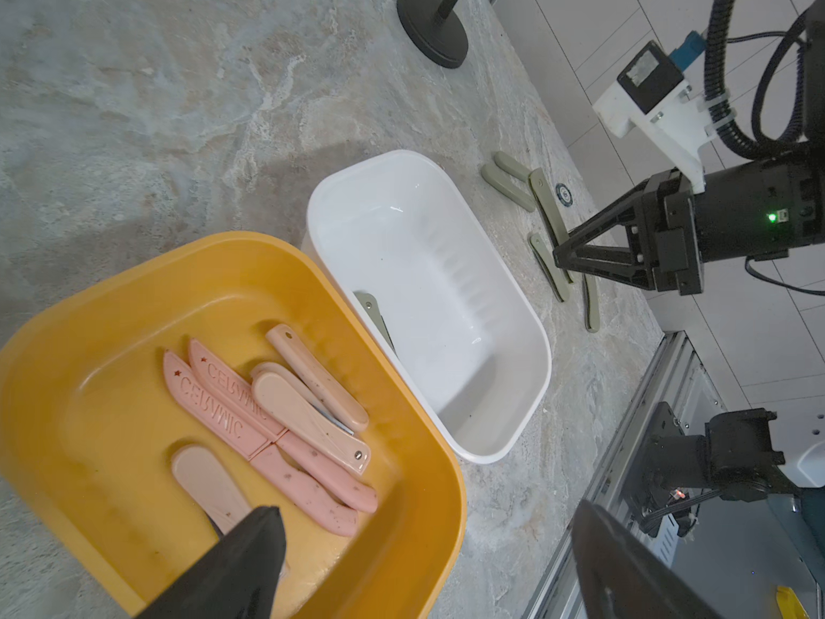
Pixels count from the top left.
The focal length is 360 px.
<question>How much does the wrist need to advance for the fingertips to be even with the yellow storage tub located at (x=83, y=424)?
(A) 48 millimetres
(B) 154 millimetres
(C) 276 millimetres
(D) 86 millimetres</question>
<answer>(D) 86 millimetres</answer>
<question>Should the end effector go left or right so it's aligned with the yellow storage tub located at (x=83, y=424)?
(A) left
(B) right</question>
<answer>(A) left</answer>
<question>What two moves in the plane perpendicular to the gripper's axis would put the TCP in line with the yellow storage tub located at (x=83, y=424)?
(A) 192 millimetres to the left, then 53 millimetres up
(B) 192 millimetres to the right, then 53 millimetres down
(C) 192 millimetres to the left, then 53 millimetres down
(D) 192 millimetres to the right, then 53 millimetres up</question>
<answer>(C) 192 millimetres to the left, then 53 millimetres down</answer>
